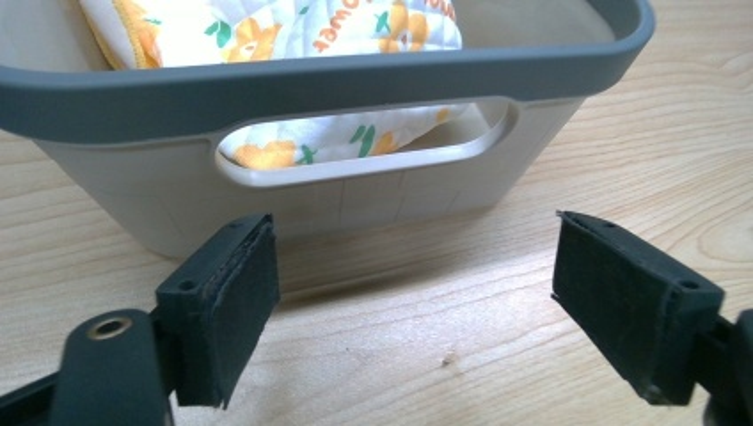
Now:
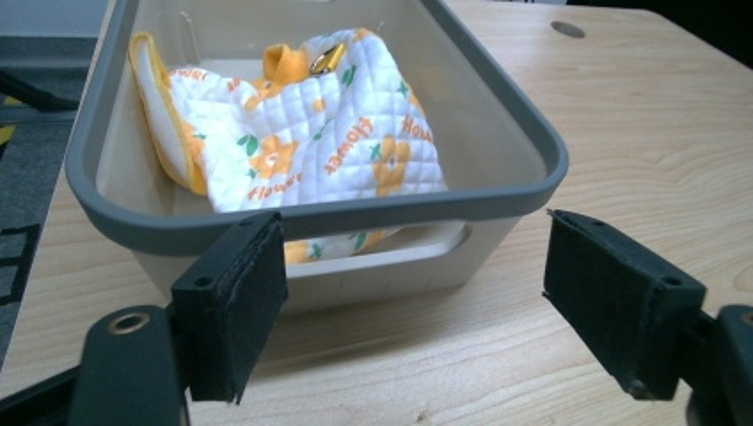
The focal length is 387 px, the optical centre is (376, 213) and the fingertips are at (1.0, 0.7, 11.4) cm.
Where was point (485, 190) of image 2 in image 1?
[542, 51]
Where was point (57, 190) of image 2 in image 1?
out of view
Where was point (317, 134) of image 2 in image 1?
[304, 7]
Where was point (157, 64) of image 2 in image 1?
out of view
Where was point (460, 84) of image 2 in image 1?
out of view
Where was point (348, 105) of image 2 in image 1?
out of view
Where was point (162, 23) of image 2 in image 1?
out of view
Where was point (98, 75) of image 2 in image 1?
out of view
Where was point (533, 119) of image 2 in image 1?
out of view
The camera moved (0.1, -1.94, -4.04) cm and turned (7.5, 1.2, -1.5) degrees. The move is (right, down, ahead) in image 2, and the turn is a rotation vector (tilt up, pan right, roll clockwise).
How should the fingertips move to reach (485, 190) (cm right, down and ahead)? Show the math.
Match in image 1: (542, 51)
Lens distortion: small
Corrected for the turn = (542, 51) rotated by (-7.5, -1.2, 1.5) degrees = (529, 113)
Shift in y = 113 - 190 = -77 px
Pixels from centre = 113 - 213 = -100 px
Depth = (focal length * move down - pixels from centre * move ahead) / shift = (387 * (-1.94) - (-100) * (-4.04)) / (-77) = (-750.78 - 404) / (-77) = -1154.78 / (-77) = 15.0 cm
Right of the camera = (x - centre x) * depth / focal length = (485 - 376) * 15.0 / 387 = 4.2 cm
Down from the camera = (y - centre y) * depth / focal length = (190 - 213) * 15.0 / 387 = -0.9 cm
Offset = (right, down, depth) - fingertips = (4.2, -0.9, 15.0) - (1.0, 0.7, 11.4) = (3.2, -1.6, 3.6) cm
Between the fingers? no
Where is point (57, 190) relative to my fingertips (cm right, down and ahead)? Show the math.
Match in image 1: out of view, so can't triangulate
Estimated depth: about 21.9 cm
Right of the camera: about -18.3 cm
Down from the camera: about -1.3 cm
Offset = (right, down, depth) - fingertips = (-18.3, -1.3, 21.9) - (1.0, 0.7, 11.4) = (-19.3, -2.0, 10.5) cm
Between the fingers? no
